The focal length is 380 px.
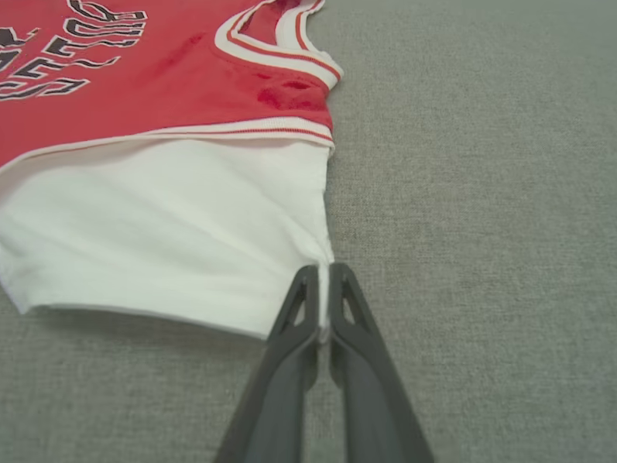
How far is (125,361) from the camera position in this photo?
13.5 centimetres

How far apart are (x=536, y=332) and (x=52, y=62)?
292 mm

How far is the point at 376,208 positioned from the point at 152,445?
12.7 centimetres

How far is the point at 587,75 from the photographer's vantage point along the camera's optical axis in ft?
0.839

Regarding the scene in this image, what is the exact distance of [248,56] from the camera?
0.230 metres

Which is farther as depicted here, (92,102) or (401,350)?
(92,102)

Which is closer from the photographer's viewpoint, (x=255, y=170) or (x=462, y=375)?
(x=462, y=375)

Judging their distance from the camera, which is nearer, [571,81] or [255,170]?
[255,170]

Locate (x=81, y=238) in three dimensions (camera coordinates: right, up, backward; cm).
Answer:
(-9.3, -0.3, -15.4)

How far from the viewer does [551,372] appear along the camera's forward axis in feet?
0.441

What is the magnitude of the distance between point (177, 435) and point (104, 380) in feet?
0.111

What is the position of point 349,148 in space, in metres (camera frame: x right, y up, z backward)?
(0.021, 0.043, -0.198)

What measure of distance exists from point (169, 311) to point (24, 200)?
0.085 metres

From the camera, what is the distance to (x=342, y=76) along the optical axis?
238mm

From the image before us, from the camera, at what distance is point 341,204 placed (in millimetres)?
175

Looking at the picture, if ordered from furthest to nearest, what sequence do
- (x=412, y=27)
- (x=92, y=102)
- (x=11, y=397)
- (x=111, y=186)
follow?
(x=412, y=27) → (x=92, y=102) → (x=111, y=186) → (x=11, y=397)

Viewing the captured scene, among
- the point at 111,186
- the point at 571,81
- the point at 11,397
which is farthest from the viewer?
the point at 571,81

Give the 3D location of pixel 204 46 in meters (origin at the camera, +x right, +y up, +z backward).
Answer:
(-0.064, 0.115, -0.238)

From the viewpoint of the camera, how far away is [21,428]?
122 mm

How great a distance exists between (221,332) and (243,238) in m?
0.038

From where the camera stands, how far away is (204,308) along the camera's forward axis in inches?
5.54

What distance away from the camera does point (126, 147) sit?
17.9 cm

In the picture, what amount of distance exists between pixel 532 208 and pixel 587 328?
5.9 cm
